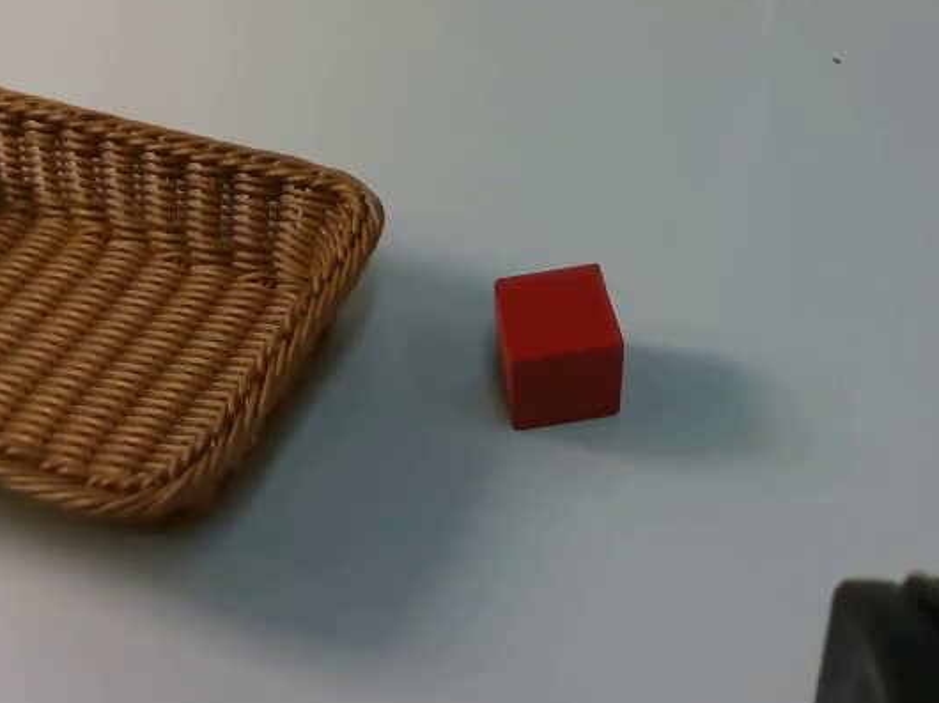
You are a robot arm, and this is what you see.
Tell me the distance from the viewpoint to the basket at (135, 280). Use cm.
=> 54.8 cm.
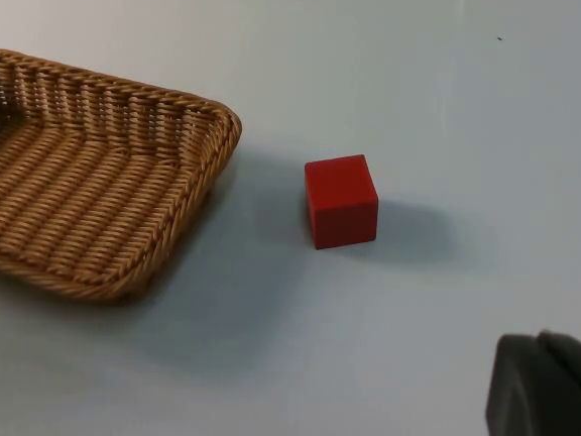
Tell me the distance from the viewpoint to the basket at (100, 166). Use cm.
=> 54.6 cm.
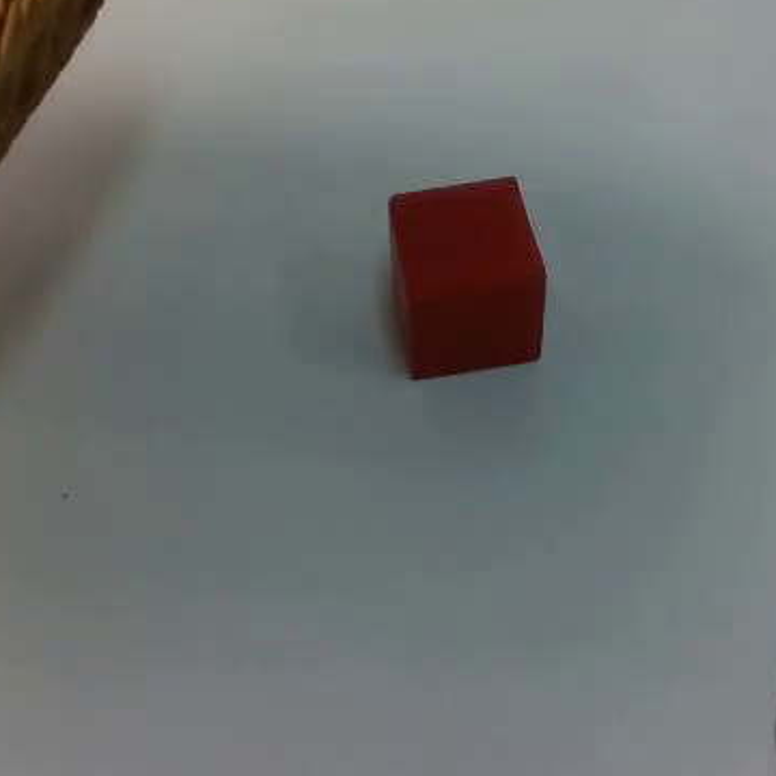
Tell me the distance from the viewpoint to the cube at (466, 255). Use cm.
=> 46.5 cm.
